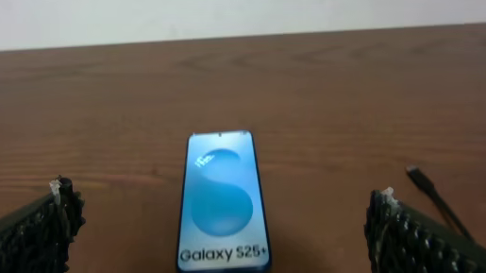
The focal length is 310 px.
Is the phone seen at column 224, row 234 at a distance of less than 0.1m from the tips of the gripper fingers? no
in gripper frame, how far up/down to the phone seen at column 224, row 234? 0.137m down
